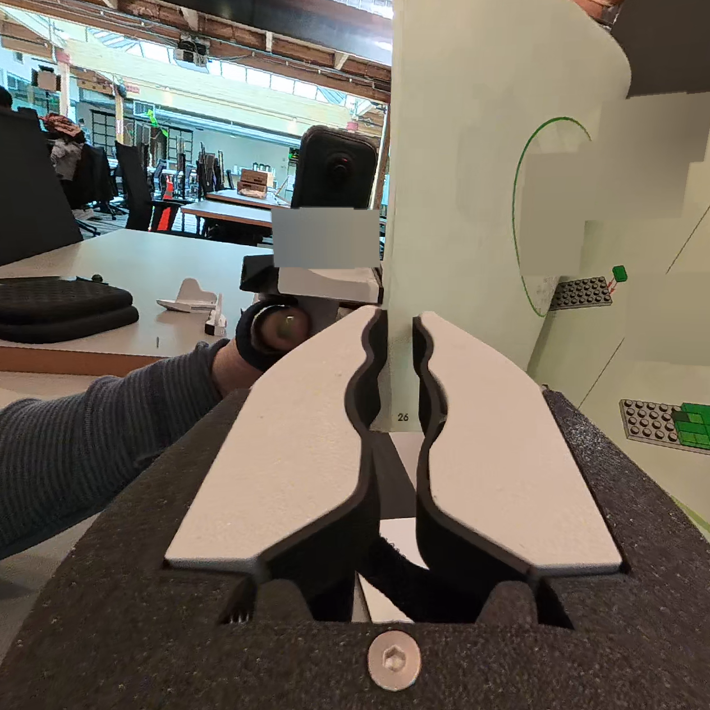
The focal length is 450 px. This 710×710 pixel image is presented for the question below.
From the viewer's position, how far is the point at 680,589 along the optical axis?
0.06m

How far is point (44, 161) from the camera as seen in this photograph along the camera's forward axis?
1.20 metres

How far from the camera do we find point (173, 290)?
3.069 ft

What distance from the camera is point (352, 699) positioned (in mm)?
47

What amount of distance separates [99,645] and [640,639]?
0.07 meters

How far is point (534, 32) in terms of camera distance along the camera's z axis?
13.2cm

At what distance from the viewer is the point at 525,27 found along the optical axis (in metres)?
0.13

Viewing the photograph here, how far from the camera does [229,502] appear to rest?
73 mm

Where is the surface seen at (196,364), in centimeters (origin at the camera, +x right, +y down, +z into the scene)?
(-9.3, 0.5, 28.2)

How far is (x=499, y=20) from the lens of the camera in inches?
4.90

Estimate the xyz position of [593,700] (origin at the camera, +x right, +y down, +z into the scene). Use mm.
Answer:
(25, 36, 45)

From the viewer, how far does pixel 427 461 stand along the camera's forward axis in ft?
0.26

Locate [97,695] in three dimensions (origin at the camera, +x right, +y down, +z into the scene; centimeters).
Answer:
(-2.8, 3.7, 5.3)
